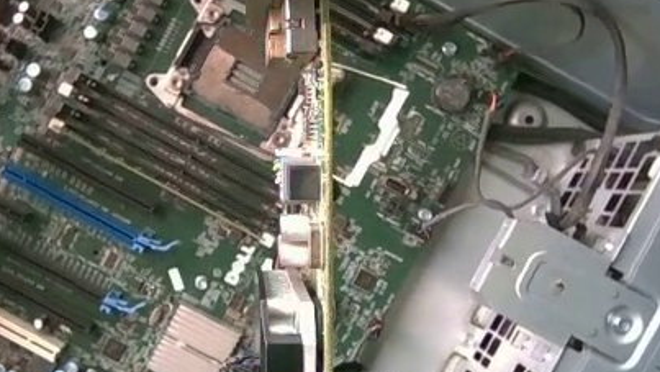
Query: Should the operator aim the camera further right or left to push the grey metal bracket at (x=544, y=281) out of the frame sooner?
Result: left
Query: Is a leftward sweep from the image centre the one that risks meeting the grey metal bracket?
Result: no
